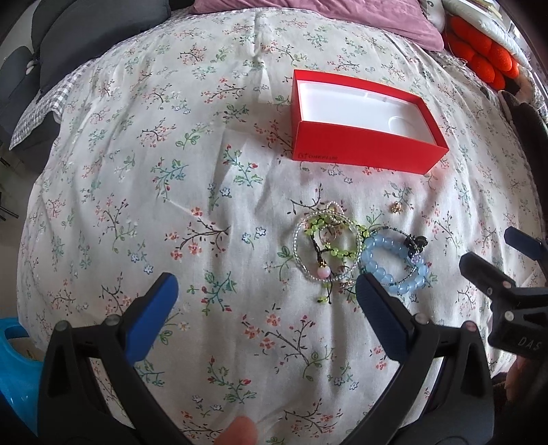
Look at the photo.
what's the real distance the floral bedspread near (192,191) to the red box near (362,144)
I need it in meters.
0.171 meters
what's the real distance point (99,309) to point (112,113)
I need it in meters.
0.330 meters
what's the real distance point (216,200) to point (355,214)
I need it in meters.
0.131 meters
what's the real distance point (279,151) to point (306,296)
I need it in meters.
0.146 meters
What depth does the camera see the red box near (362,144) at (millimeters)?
179 millimeters
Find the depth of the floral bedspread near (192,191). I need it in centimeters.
19.4 centimeters
